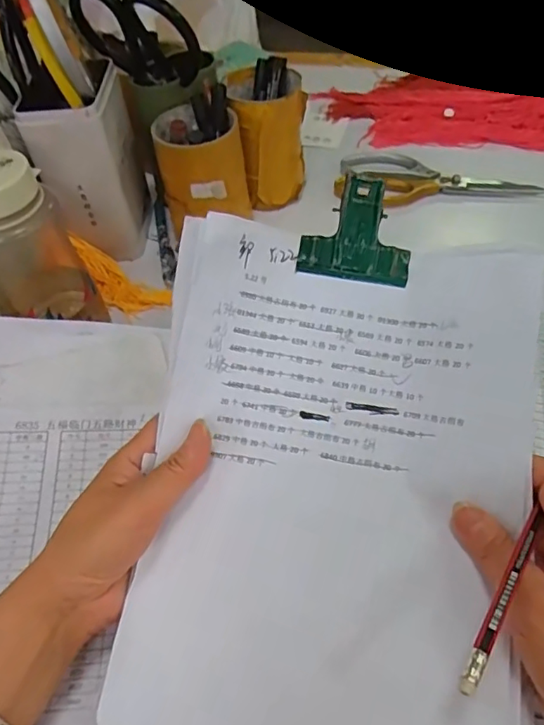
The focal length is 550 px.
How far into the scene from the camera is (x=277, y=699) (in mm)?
303

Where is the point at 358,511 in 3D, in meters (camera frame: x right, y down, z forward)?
(0.052, 0.089, 0.326)

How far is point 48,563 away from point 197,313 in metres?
0.162

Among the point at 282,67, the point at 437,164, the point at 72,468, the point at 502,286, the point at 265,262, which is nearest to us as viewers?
the point at 502,286

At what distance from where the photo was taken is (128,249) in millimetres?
563

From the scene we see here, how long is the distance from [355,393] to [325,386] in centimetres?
1.9

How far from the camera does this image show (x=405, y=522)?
0.320m

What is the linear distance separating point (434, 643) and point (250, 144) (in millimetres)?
464

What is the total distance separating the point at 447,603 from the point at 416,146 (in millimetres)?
538

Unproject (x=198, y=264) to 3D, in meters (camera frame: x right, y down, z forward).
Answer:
(-0.043, -0.058, 0.323)

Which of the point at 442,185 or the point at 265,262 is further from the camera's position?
the point at 442,185

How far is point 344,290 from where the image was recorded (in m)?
0.346

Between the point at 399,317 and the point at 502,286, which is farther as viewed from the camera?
the point at 399,317

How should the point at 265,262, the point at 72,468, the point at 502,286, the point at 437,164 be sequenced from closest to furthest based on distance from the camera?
the point at 502,286 < the point at 265,262 < the point at 72,468 < the point at 437,164

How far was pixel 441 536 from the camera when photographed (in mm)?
312

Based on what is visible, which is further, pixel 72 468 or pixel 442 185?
pixel 442 185

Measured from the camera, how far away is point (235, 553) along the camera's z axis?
327 mm

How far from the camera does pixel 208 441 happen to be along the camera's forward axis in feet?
1.066

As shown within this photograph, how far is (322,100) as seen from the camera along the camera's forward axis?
2.457ft

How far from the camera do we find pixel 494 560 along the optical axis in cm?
29.2

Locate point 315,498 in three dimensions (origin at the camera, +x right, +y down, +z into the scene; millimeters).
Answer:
(26, 82, 330)

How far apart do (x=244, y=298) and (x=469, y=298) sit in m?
0.134

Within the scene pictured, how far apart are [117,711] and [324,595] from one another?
0.422ft
